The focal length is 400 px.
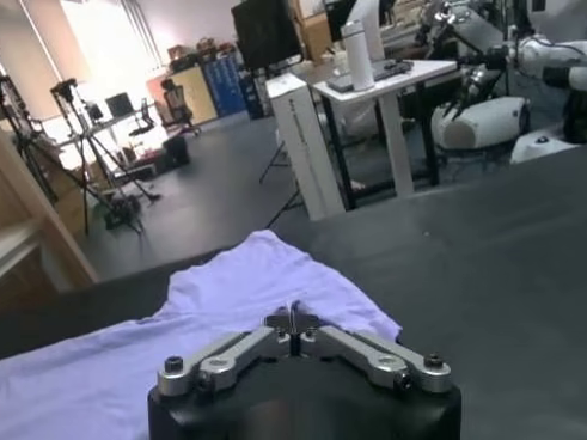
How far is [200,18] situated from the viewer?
20.455ft

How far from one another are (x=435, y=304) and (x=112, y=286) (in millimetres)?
432

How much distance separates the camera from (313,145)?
1192 mm

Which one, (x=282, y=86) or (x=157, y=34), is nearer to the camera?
(x=282, y=86)

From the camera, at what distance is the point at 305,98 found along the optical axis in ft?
3.740

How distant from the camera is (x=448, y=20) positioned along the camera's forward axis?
2196 millimetres

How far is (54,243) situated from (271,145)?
11.331ft

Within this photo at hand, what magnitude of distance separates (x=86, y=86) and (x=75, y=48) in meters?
0.564

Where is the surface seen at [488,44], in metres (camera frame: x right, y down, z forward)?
(1.154, -1.040, 2.406)

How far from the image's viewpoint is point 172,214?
3.406 m

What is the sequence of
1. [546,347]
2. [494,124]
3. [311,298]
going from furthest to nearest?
[494,124], [311,298], [546,347]

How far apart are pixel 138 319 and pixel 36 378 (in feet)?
0.383

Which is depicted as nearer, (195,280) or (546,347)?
(546,347)

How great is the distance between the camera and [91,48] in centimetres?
545.8

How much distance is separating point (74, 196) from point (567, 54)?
3.900 metres

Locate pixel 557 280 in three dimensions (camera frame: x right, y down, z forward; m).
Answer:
(0.209, 0.048, 0.322)

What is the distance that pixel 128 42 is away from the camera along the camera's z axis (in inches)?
229.24

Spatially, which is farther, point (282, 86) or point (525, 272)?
point (282, 86)

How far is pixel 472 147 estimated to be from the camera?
8.206 ft

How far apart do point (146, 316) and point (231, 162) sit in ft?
13.126

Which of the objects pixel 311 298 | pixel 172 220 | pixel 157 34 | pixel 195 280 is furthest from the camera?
pixel 157 34

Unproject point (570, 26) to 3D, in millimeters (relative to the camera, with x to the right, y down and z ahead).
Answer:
(991, -690, 1467)

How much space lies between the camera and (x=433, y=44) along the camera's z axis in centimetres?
228.9
